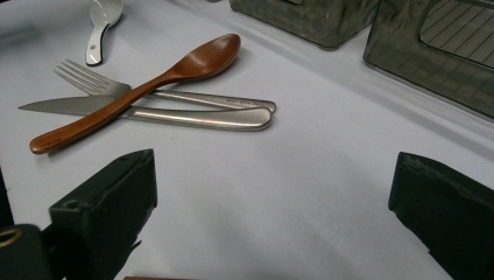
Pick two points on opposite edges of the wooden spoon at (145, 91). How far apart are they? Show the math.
Real span ≈ 17.6 cm
Edges: (30, 149), (239, 45)
Span in the image = sqrt((239 - 30)^2 + (149 - 45)^2) = 233 px
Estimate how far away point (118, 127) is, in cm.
19.8
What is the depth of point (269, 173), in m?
0.16
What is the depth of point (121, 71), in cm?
24.7
